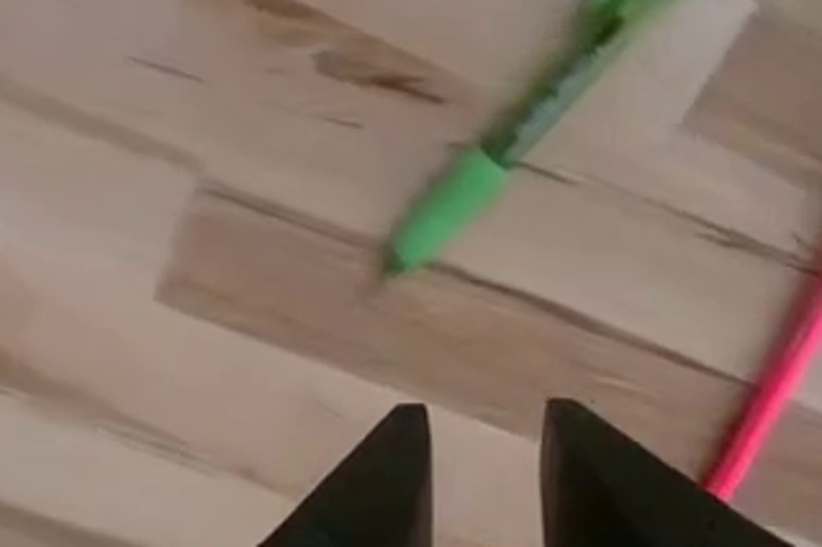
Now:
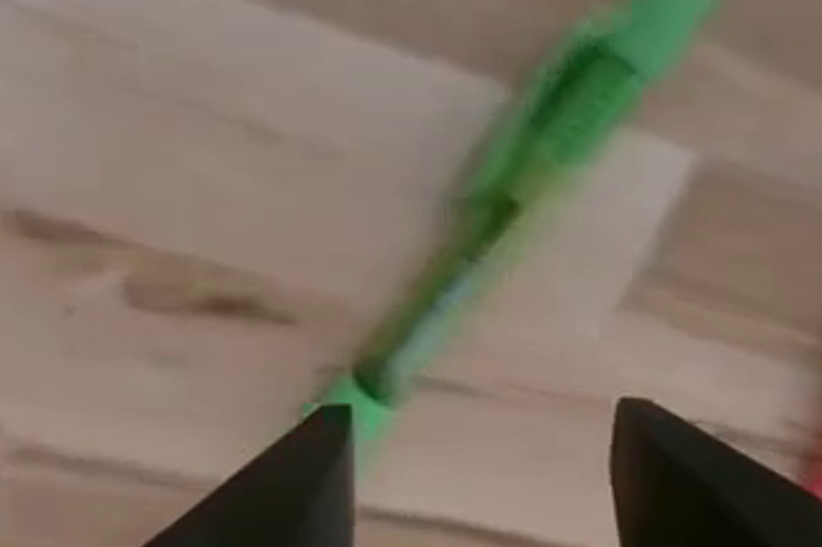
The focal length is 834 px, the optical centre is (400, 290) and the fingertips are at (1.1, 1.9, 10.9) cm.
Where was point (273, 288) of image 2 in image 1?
[433, 73]
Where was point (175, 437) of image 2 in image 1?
[334, 187]
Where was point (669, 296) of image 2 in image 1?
[721, 116]
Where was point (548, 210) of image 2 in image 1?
[640, 33]
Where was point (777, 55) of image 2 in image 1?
out of view
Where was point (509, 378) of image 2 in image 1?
[593, 172]
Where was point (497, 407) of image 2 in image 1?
[582, 195]
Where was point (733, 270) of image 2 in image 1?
[770, 101]
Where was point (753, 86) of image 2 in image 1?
out of view
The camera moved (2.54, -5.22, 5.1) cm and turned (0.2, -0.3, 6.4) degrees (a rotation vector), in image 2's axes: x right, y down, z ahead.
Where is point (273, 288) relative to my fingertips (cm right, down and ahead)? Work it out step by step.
In image 1: (433, 73)
Lens distortion: small
With the camera's turn undone = (433, 73) rotated by (-0.2, 0.3, -6.4) degrees = (413, 74)
Parallax in y = 74 − 288 = -214 px
Pixels from centre = 74 − 290 = -216 px
Depth = (focal length × move down − pixels from centre × move ahead) ÷ parallax = (834 × (-5.22) − (-216) × 5.1) ÷ (-214) = (-4353.48 − (-1101.6)) ÷ (-214) = -3251.88 ÷ (-214) = 15.2 cm
Right of the camera = (x − centre x) × depth ÷ focal length = (273 − 400) × 15.2 ÷ 834 = -2.3 cm
Down from the camera = (y − centre y) × depth ÷ focal length = (288 − 290) × 15.2 ÷ 834 = 0.0 cm
From the fingertips = (right, down, depth) − fingertips = (-2.3, 0.0, 15.2) − (1.1, 1.9, 10.9) = (-3.4, -1.9, 4.3) cm
If I closed now, would that point be between the fingertips? no
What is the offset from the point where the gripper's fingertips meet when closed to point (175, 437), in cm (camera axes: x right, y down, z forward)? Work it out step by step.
In image 1: (334, 187)
Lens distortion: small
With the camera's turn undone = (334, 187) rotated by (-0.2, 0.3, -6.4) degrees = (328, 198)
Parallax in y = 198 − 437 = -239 px
Pixels from centre = 198 − 290 = -92 px
Depth = (focal length × move down − pixels from centre × move ahead) ÷ parallax = (834 × (-5.22) − (-92) × 5.1) ÷ (-239) = (-4353.48 − (-469.2)) ÷ (-239) = -3884.28 ÷ (-239) = 16.3 cm
Right of the camera = (x − centre x) × depth ÷ focal length = (175 − 400) × 16.3 ÷ 834 = -4.4 cm
Down from the camera = (y − centre y) × depth ÷ focal length = (437 − 290) × 16.3 ÷ 834 = 2.9 cm
From the fingertips = (right, down, depth) − fingertips = (-4.4, 2.9, 16.3) − (1.1, 1.9, 10.9) = (-5.5, 1.0, 5.4) cm
If I closed now, would that point be between the fingertips? no
